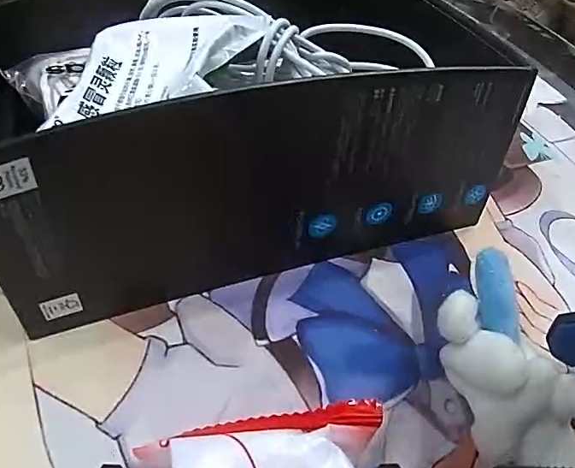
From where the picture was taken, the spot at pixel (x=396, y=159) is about 16.0 centimeters away.
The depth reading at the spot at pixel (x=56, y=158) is 11.3 centimeters.
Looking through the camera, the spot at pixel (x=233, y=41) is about 17.1 centimeters away.
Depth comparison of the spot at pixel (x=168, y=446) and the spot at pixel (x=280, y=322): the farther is the spot at pixel (x=280, y=322).
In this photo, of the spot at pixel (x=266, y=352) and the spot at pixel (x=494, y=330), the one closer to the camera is the spot at pixel (x=494, y=330).
